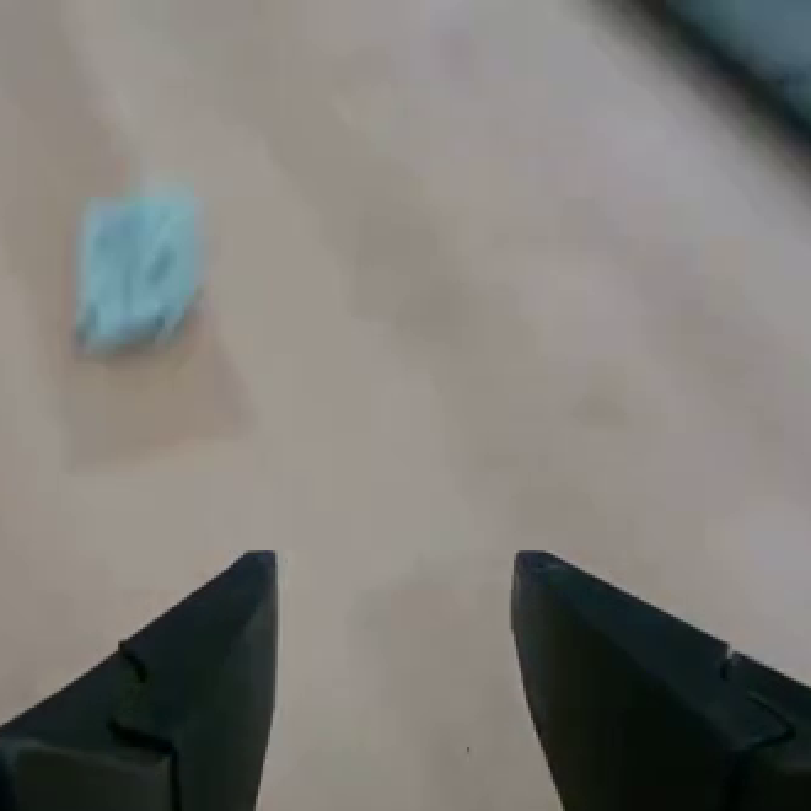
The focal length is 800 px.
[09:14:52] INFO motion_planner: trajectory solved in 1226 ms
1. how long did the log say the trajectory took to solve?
1226 ms
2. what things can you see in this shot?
a small crumpled-looking item, two gripper fingers, a pale surface, and something dark-edged in the corner
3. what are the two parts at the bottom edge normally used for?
they're gripper fingers, used for grasping and holding things.
4. How far is it, along the gripper's heading, from the fingertips to the point at pixel (136, 261)? No need to be exact.
135 mm
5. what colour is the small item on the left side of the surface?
it's light blue.
6. For alignment with the point at pixel (136, 261), would you move the gripper left or right?
left
